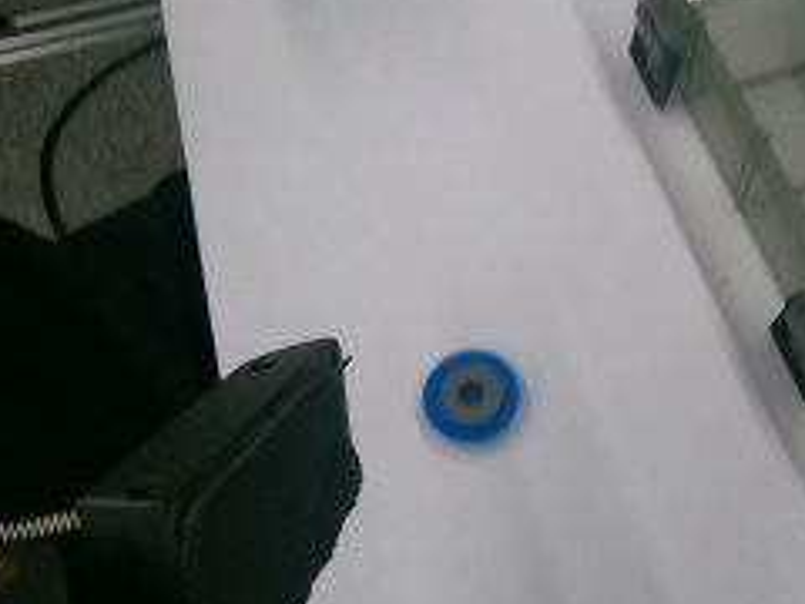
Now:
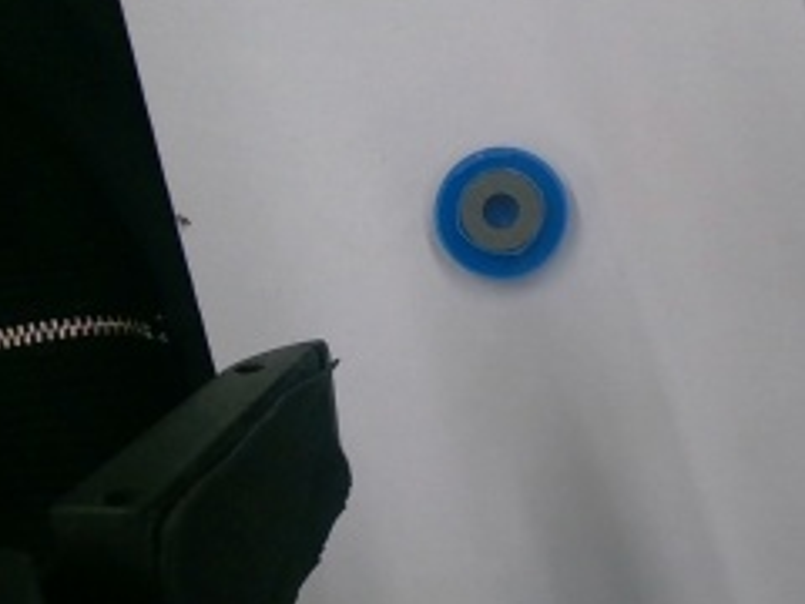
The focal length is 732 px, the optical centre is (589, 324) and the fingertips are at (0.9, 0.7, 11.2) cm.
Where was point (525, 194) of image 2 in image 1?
[489, 382]
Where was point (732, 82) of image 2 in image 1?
[638, 297]
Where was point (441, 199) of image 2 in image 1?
[426, 388]
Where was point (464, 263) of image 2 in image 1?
[444, 434]
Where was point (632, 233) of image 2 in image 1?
[570, 408]
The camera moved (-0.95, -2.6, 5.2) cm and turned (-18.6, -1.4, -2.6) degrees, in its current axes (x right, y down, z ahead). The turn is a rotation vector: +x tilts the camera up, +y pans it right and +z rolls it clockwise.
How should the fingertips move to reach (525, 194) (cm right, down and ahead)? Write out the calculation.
Same point in image 1: (489, 382)
Lens distortion: small
With the camera's turn undone = (489, 382) rotated by (18.6, 1.4, 2.6) degrees = (508, 136)
Shift in y = 136 - 194 = -58 px
Pixels from centre = 136 - 324 = -188 px
Depth = (focal length · move down - pixels from centre · move ahead) / shift = (732 · (-2.6) - (-188) · 5.2) / (-58) = (-1903.2 - (-977.6)) / (-58) = -925.6 / (-58) = 16.0 cm
Right of the camera = (x - centre x) · depth / focal length = (525 - 589) · 16.0 / 732 = -1.4 cm
Down from the camera = (y - centre y) · depth / focal length = (194 - 324) · 16.0 / 732 = -2.8 cm
Offset = (right, down, depth) - fingertips = (-1.4, -2.8, 16.0) - (0.9, 0.7, 11.2) = (-2.3, -3.5, 4.8) cm
Between the fingers? no
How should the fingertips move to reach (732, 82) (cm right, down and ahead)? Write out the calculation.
Same point in image 1: (638, 297)
Lens distortion: small
With the camera's turn undone = (638, 297) rotated by (18.6, 1.4, 2.6) degrees = (667, 50)
Shift in x = 667 - 732 = -65 px
Pixels from centre = 667 - 589 = 78 px
Depth = (focal length · move right - pixels from centre · move ahead) / shift = (732 · (-0.95) - 78 · 5.2) / (-65) = (-695.4 - 405.6) / (-65) = -1101 / (-65) = 16.9 cm
Right of the camera = (x - centre x) · depth / focal length = (732 - 589) · 16.9 / 732 = 3.3 cm
Down from the camera = (y - centre y) · depth / focal length = (82 - 324) · 16.9 / 732 = -5.6 cm
Offset = (right, down, depth) - fingertips = (3.3, -5.6, 16.9) - (0.9, 0.7, 11.2) = (2.4, -6.3, 5.7) cm
Between the fingers? no
